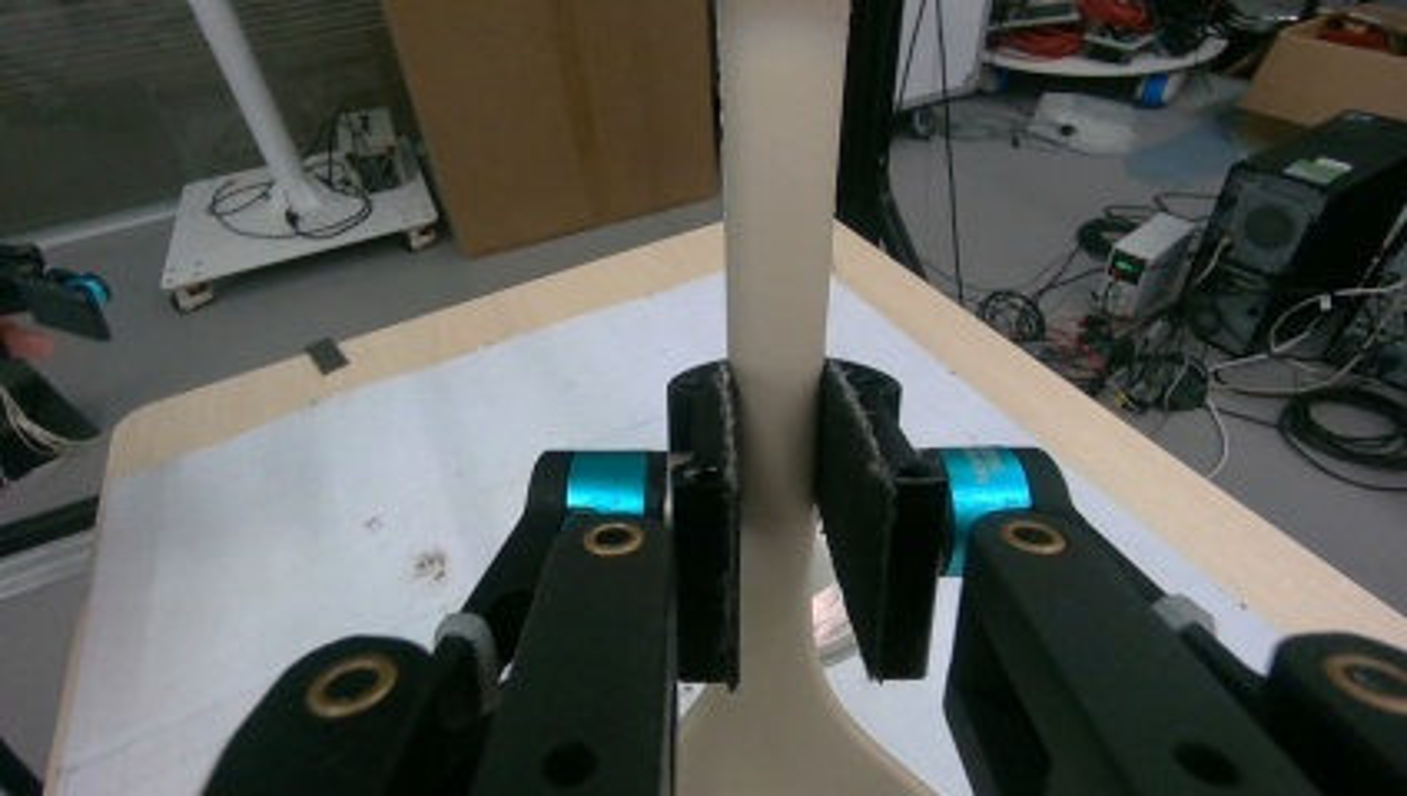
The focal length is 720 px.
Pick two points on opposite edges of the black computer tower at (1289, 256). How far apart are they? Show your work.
Real size ≈ 48.0 cm
Opposite edges: (1255, 348), (1344, 112)
Size in the image = sqrt((1344 - 1255)^2 + (348 - 112)^2) = 252 px
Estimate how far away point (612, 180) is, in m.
1.999
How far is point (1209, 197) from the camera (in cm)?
194.3
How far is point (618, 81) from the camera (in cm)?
185.5
